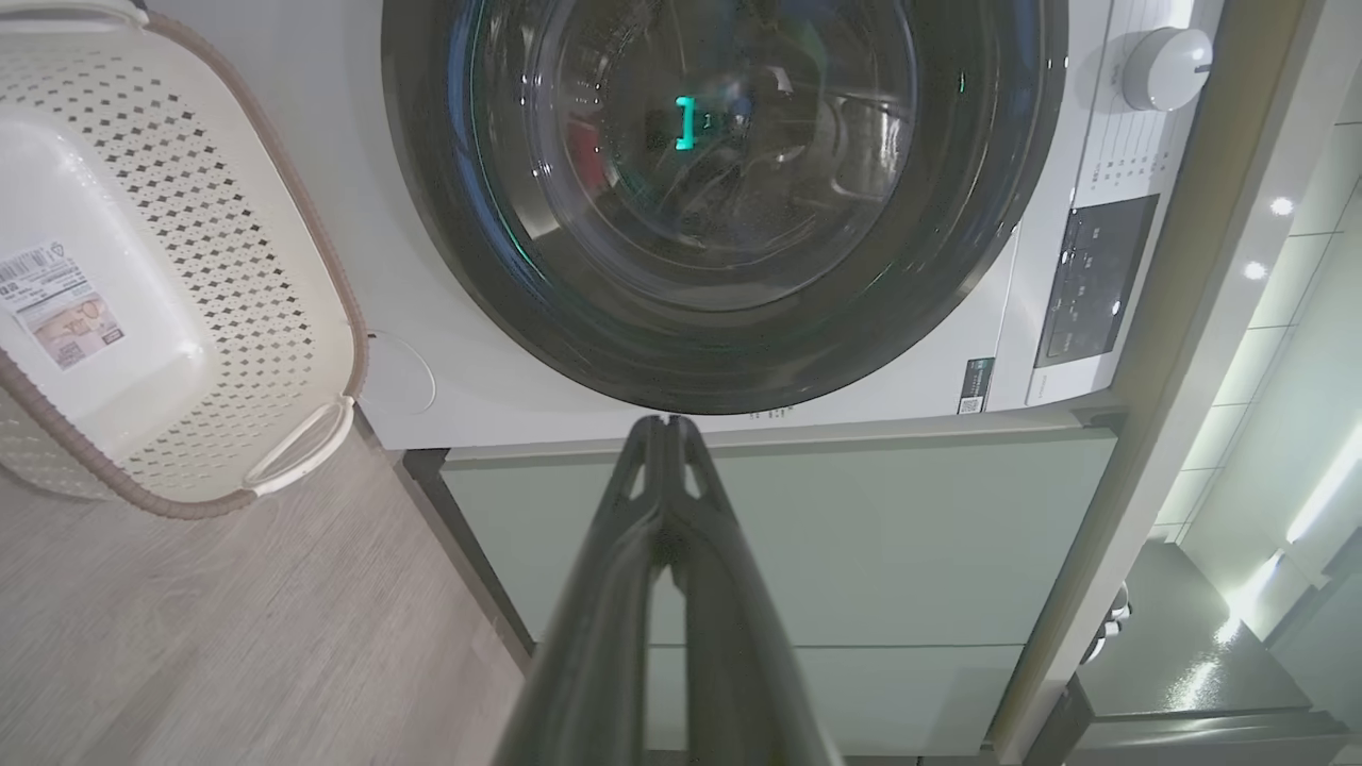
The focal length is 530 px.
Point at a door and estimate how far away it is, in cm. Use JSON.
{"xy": [724, 351], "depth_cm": 47.4}
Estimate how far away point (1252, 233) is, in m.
0.386
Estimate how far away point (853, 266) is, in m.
0.447
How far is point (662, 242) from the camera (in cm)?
47.7
